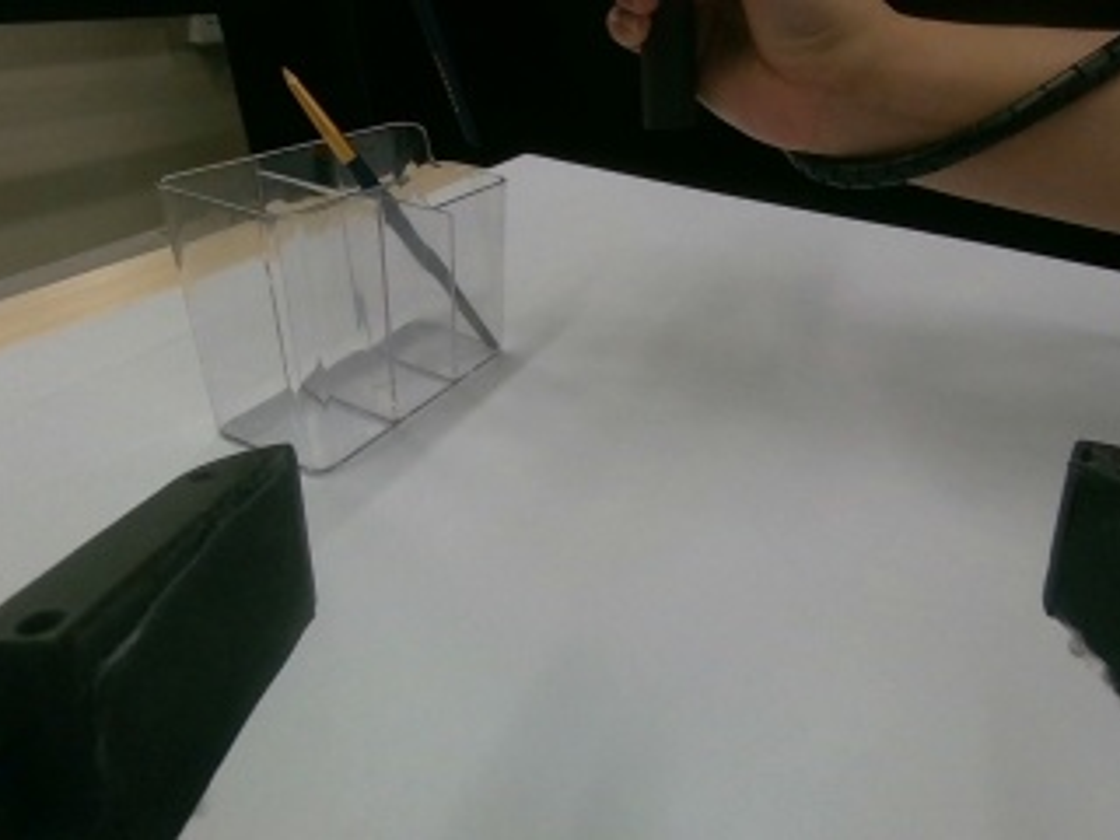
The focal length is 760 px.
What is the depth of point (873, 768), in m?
0.20
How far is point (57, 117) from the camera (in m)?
1.32
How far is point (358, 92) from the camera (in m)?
1.36
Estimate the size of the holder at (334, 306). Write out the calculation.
Real span ≈ 13.0 cm
Edge pixels: (194, 335), (501, 264)
Apparent span = sqrt((501 - 194)^2 + (335 - 264)^2) = 315 px
